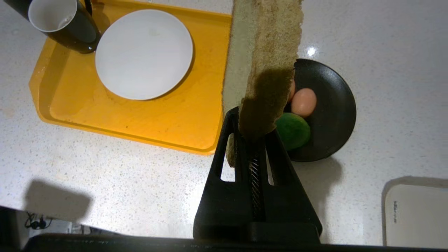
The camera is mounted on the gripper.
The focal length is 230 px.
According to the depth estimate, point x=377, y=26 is 0.475 metres from the camera.
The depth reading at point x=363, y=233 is 0.394 metres.
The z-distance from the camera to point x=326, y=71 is 0.438 metres.
